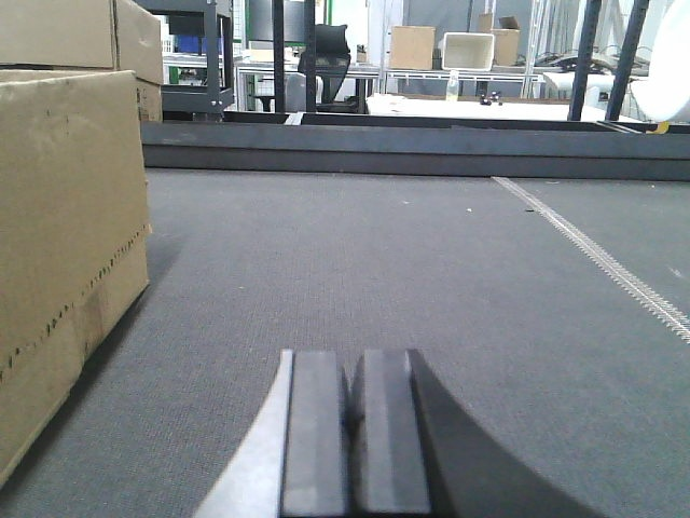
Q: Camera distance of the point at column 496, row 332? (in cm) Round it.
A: ~45 cm
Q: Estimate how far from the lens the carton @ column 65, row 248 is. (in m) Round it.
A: ~0.34 m
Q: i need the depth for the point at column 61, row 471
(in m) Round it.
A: ~0.30 m
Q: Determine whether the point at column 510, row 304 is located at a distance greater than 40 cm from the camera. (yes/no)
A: yes
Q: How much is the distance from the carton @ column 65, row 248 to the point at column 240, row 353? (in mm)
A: ~144 mm
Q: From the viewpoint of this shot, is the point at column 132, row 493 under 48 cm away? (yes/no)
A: yes
